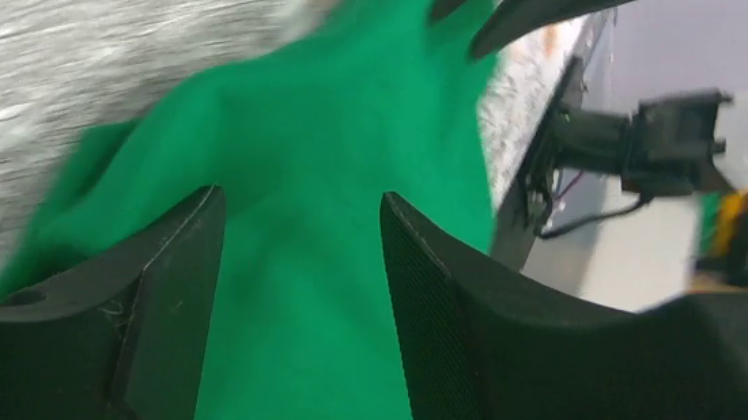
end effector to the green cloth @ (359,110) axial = 1.7 inches
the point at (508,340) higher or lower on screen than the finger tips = Lower
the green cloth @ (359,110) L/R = Right
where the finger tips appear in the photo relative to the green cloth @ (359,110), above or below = Below
